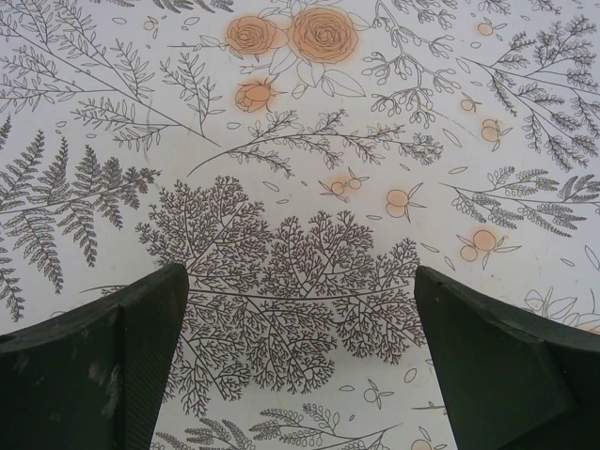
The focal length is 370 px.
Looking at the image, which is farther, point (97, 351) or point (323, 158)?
point (323, 158)

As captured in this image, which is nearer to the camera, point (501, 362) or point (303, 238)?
point (501, 362)

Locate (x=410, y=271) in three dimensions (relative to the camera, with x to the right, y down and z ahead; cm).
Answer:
(5.3, 2.3, 17.7)

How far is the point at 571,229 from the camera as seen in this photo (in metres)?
0.19

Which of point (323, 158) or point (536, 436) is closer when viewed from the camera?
point (536, 436)

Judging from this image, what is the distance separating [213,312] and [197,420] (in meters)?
0.04

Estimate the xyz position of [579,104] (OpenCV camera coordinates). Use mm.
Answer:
(158, -68, 208)

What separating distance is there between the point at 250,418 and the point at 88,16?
22.7 centimetres

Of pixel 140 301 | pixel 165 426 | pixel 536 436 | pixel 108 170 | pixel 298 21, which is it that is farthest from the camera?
pixel 298 21

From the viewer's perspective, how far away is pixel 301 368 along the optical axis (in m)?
0.16

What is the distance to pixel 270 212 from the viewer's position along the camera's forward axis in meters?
0.18

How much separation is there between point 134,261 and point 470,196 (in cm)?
16.9

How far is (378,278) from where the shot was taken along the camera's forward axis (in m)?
0.17

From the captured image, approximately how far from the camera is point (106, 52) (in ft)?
0.65

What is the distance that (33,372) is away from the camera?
6.4 cm

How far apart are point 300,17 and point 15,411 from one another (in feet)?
0.71

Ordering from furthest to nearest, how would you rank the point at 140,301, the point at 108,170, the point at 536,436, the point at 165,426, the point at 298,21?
the point at 298,21 → the point at 108,170 → the point at 165,426 → the point at 140,301 → the point at 536,436

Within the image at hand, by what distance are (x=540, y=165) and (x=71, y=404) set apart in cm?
22.4

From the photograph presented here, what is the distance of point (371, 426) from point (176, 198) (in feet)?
0.45

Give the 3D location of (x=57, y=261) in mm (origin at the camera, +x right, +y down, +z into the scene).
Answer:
(-113, 17, 168)

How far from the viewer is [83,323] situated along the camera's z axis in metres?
0.08

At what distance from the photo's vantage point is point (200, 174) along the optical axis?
183 mm

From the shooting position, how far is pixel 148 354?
4.36 inches
